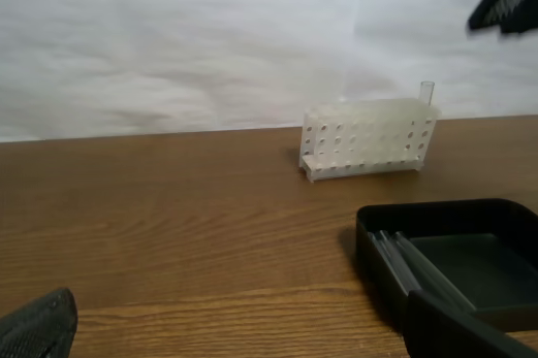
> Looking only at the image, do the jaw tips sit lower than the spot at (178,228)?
yep
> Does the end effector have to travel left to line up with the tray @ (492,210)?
nope
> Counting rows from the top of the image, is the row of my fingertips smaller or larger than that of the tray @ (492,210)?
larger
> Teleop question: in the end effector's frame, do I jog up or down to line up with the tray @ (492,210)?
down
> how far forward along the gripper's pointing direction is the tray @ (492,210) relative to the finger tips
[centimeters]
about 25.8 centimeters
